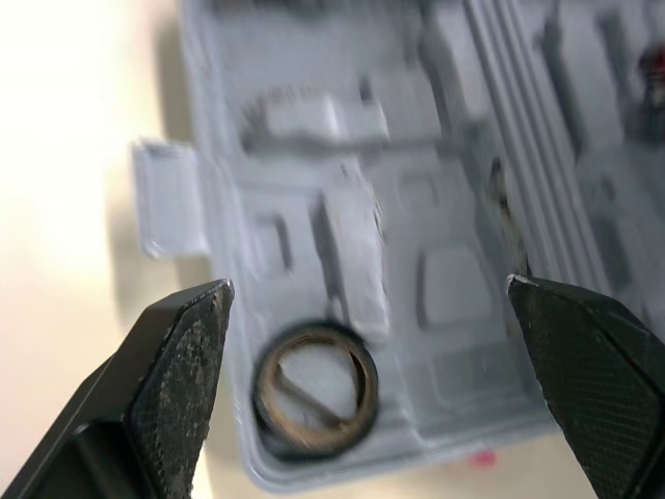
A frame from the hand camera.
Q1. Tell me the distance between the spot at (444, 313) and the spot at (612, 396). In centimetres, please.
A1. Approximately 9.2 centimeters

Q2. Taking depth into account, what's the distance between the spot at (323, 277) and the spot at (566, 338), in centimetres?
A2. Approximately 9.0 centimeters

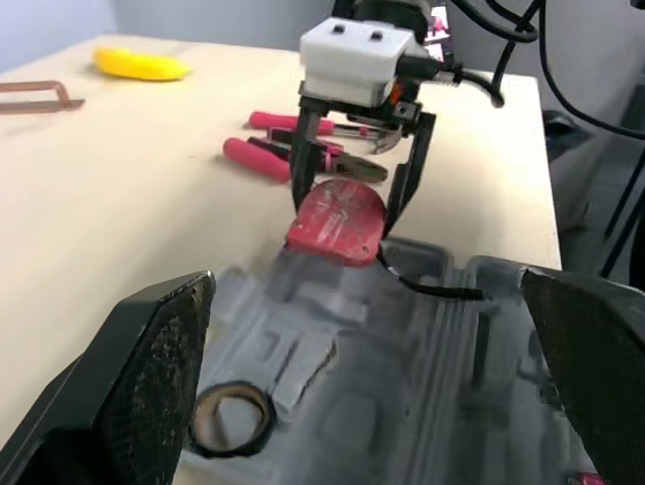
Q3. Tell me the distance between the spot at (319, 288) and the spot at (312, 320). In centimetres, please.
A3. Approximately 2.8 centimeters

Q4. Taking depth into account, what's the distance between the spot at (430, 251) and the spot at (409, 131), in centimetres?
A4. Approximately 9.1 centimeters

